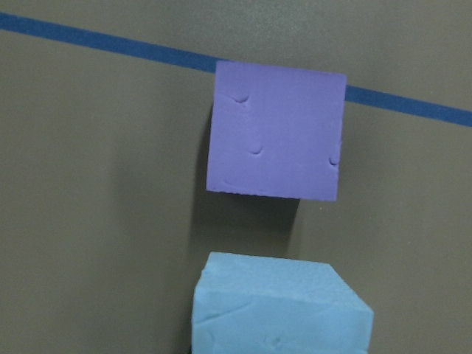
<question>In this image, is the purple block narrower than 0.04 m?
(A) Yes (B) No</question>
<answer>B</answer>
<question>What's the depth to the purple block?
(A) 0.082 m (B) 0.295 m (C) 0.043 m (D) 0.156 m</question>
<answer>D</answer>
